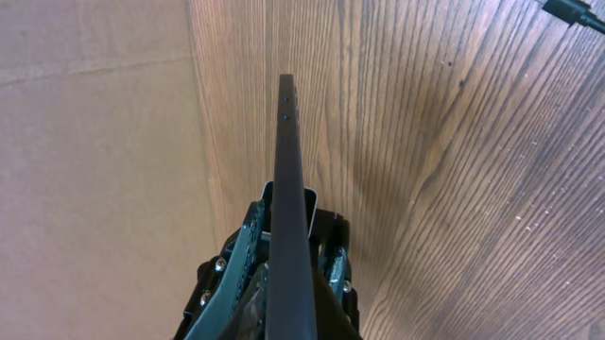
Query: Farther one, the point at (x=16, y=155) or the cardboard wall seen at (x=95, y=142)?
Result: The cardboard wall seen at (x=95, y=142).
Query: Camera-to-point at (x=466, y=199) range? A rough figure will do.
Result: Roughly 27 cm.
Query: what is distance of the point at (x=58, y=242) to the camera
A rough figure will do.
Result: Roughly 43 cm.
Query: does the point at (x=73, y=146) exceed 57 cm in distance from the camera
Answer yes or no.
Result: No.
